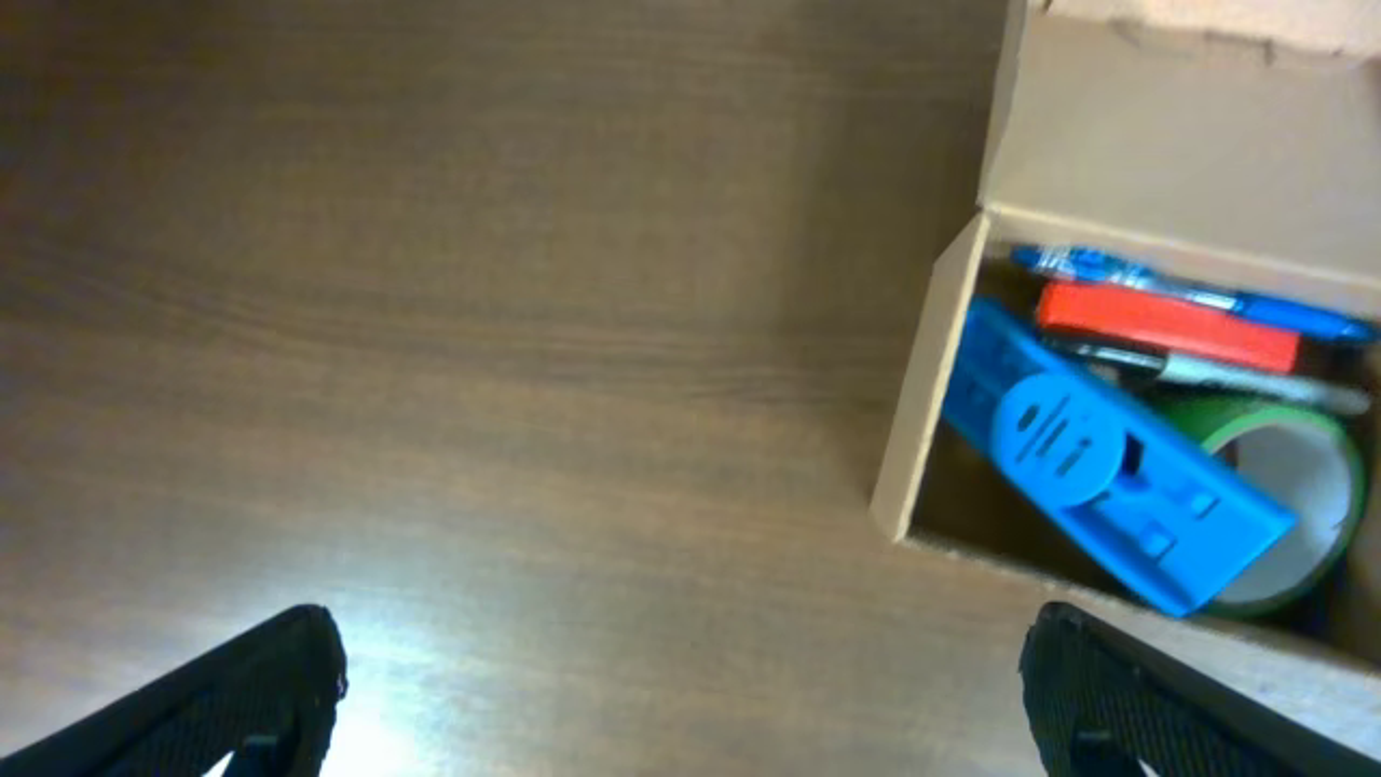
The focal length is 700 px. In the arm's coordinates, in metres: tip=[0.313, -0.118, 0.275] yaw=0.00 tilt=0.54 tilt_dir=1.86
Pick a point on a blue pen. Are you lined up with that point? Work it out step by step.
Blue pen: pixel (1086, 266)
Going straight down, the gripper lands at: (778, 484)
Error right in the image: about 0.128 m
Error up in the image: about 0.096 m
Image right, in the arm's axes = (cos(yaw), sin(yaw)) = (cos(0.00), sin(0.00)) = (1.000, 0.000)
Image up, in the arm's axes = (-sin(yaw), cos(yaw)) = (0.000, 1.000)
Move = error right * image right + error up * image up = 0.128 * (1.000, 0.000) + 0.096 * (0.000, 1.000) = (0.128, 0.096) m
Target = tip + move = (0.313, -0.118) + (0.128, 0.096) = (0.441, -0.022) m
Distance to move = sqrt(0.128^2 + 0.096^2) = 0.160 m
Lined up (within 0.02 m)? 0.160 >= 0.02, so no
